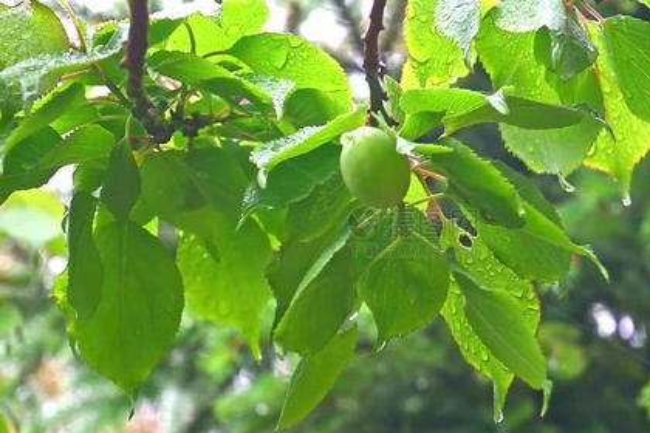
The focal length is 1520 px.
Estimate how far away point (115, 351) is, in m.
0.688
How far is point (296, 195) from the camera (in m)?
0.599
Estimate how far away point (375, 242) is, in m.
0.621
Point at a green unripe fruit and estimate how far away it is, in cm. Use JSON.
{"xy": [373, 167], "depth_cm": 57.0}
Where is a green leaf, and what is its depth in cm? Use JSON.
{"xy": [458, 316], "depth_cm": 66.7}
